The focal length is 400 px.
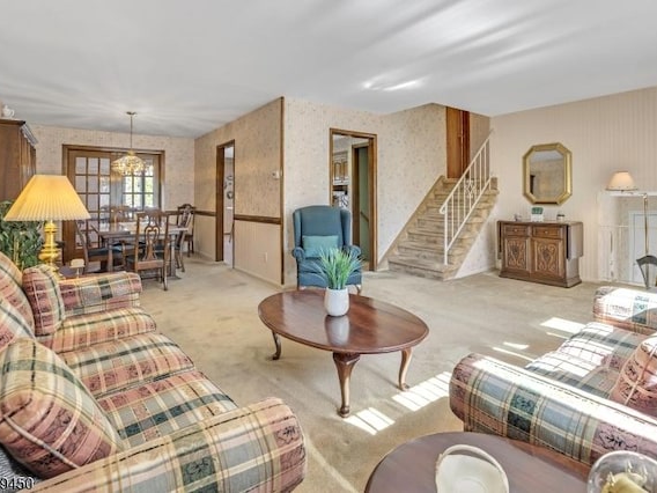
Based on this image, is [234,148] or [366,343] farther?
[234,148]

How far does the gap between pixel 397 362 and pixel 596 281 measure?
4.00m

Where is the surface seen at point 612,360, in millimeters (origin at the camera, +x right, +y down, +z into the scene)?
(1260, 505, 1743)

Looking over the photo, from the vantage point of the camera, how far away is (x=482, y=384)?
3.99 feet

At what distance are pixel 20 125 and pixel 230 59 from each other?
223 cm

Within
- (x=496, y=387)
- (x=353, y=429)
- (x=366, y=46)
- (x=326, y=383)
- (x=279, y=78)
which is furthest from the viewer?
(x=279, y=78)

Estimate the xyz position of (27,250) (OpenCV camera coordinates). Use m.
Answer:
(-2.53, 0.03, 3.46)

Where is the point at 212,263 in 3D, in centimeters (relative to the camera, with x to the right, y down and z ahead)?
(-203, 29, 709)

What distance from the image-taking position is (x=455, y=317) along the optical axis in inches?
150

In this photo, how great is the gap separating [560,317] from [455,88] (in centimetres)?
270

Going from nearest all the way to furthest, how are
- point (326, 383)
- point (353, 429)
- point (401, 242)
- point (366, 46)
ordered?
point (353, 429) < point (326, 383) < point (366, 46) < point (401, 242)

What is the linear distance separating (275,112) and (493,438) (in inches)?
189

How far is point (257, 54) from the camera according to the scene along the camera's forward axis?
11.7ft

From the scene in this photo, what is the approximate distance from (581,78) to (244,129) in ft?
14.3

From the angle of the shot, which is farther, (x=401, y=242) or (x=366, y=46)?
(x=401, y=242)

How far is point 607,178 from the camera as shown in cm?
512

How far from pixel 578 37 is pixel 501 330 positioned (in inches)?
96.8

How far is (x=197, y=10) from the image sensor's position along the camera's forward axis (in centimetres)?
278

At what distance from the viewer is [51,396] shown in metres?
0.85

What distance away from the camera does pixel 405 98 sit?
498 centimetres

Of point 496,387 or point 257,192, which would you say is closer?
point 496,387

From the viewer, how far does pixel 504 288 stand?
16.4 feet

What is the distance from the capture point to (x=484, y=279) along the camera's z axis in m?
5.55
